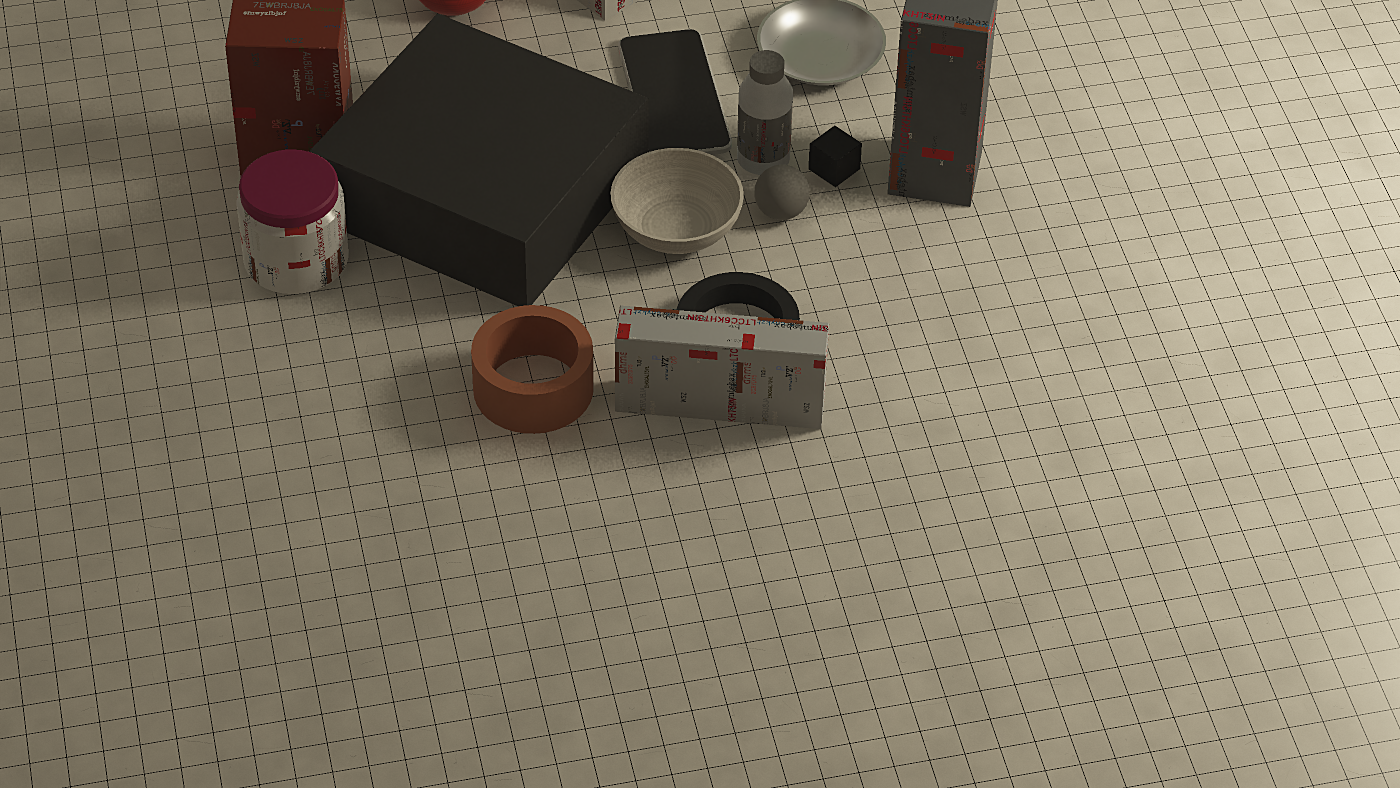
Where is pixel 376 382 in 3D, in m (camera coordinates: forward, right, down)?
(2.886, -0.269, -0.010)

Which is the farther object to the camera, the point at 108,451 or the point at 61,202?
the point at 61,202

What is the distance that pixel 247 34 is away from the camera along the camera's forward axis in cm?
293.8

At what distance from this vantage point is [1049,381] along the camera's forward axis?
289.8 cm

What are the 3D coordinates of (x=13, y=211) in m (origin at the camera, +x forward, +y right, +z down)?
(3.014, -0.596, -0.158)

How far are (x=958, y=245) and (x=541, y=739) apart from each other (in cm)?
63.3

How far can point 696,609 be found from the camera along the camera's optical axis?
2730 mm

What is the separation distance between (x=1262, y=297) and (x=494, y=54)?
0.698 m

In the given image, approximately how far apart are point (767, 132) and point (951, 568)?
1.539ft

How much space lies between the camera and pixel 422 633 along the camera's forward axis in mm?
2710

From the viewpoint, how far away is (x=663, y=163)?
302.3 centimetres

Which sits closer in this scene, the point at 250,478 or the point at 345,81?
the point at 250,478

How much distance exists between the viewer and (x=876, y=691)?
2679mm

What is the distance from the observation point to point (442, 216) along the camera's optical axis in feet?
9.566

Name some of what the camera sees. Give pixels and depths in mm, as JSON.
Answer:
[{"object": "box", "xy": [720, 367], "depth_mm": 2814}, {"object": "bowl", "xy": [823, 40], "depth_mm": 3170}]

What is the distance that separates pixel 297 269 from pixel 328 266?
0.095ft

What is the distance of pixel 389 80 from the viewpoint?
9.882 ft
